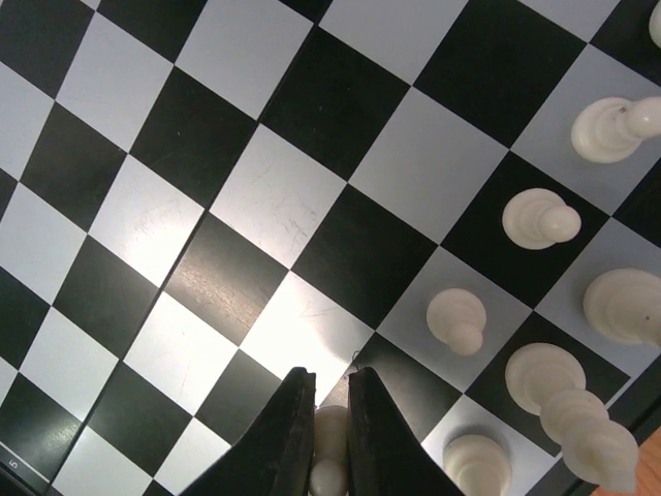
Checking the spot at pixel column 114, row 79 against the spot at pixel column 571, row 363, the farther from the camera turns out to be the spot at pixel column 114, row 79.
